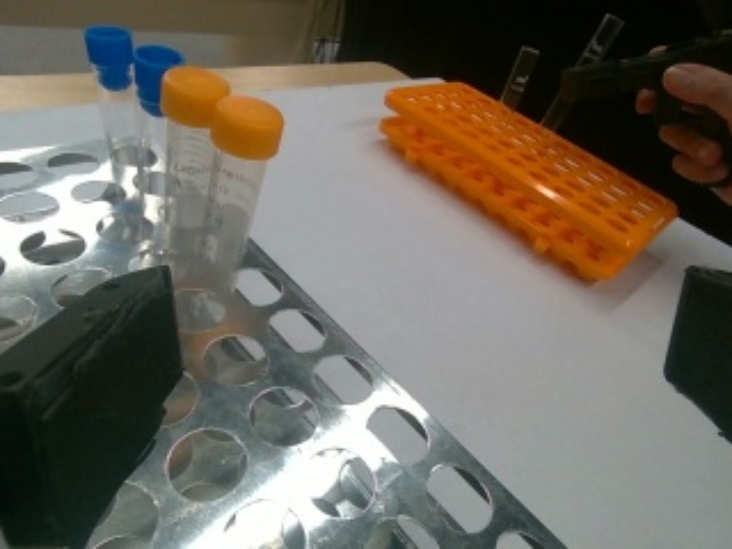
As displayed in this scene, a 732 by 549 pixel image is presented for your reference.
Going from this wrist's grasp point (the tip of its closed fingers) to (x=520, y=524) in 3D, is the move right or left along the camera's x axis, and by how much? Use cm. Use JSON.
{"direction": "right", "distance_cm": 3.1}

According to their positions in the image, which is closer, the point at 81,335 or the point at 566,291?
the point at 81,335

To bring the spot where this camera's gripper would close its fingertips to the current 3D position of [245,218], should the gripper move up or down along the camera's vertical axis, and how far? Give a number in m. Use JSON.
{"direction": "up", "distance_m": 0.021}

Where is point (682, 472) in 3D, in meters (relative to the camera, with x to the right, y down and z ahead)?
(0.167, 0.105, 0.258)

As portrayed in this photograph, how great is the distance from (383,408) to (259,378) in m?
0.038

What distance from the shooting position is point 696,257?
453 mm

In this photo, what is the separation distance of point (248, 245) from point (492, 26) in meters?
1.254

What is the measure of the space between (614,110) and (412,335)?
0.991 m

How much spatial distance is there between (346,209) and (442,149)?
0.125 meters

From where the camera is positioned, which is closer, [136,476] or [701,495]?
[136,476]

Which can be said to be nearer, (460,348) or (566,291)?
(460,348)

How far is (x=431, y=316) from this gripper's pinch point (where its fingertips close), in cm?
19.1

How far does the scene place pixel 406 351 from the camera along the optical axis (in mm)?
272

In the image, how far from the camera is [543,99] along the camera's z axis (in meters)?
1.171

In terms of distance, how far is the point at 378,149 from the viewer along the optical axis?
45.1cm

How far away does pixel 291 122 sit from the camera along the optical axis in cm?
44.8

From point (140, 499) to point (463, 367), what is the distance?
0.193 metres

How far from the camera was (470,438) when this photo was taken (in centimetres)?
24.0

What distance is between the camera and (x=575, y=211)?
0.351 metres

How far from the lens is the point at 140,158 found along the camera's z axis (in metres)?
0.210

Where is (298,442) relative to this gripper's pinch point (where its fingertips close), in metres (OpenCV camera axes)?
(-0.029, 0.044, 0.023)

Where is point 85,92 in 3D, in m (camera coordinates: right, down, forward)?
(-0.245, -0.159, 0.434)

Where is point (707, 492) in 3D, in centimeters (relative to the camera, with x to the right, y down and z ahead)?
(17.6, 11.3, 25.2)

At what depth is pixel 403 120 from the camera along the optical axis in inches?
17.96

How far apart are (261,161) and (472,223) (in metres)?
0.271

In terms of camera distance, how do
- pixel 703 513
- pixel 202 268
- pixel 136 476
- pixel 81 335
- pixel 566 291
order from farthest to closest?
1. pixel 566 291
2. pixel 703 513
3. pixel 202 268
4. pixel 136 476
5. pixel 81 335

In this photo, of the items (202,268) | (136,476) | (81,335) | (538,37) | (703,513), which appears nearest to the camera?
(81,335)
